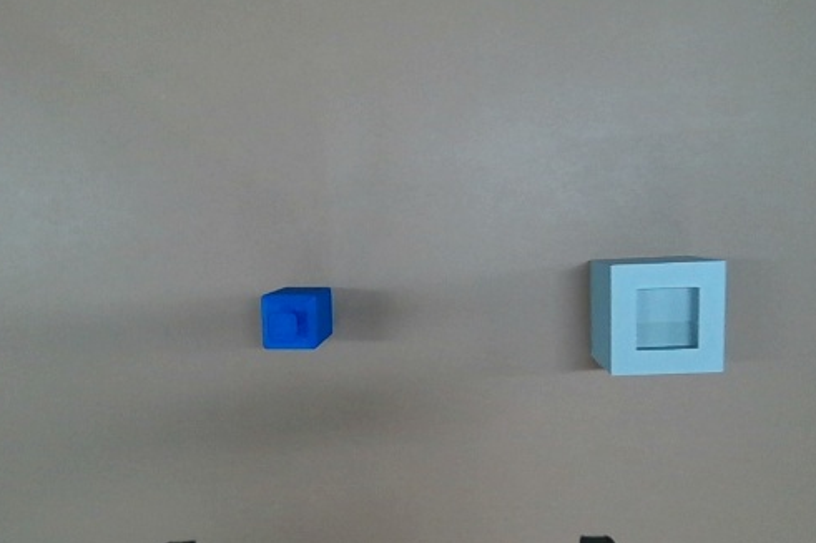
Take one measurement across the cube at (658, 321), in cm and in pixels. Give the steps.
True size ≈ 9.3 cm
Endpoints: (658, 258), (658, 372)
Size in pixels = 372 - 258 = 114 px
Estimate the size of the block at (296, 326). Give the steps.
True size ≈ 5.1 cm
Endpoints: (296, 288), (296, 349)
Size in pixels = 349 - 288 = 61 px
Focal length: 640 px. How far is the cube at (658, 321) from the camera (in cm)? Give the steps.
Distance = focal length * true size / size in pixels = 640 * 9.3 / 114 = 52.2 cm
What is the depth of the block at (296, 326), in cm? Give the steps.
Distance = focal length * true size / size in pixels = 640 * 5.1 / 61 = 53.5 cm
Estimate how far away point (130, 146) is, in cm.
58.0
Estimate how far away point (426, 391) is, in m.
0.606
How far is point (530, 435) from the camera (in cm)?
61.0
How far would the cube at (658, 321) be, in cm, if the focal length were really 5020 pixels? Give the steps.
Distance = focal length * true size / size in pixels = 5020 * 9.3 / 114 = 409.5 cm
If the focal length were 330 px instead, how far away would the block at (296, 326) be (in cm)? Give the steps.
Distance = focal length * true size / size in pixels = 330 * 5.1 / 61 = 27.6 cm
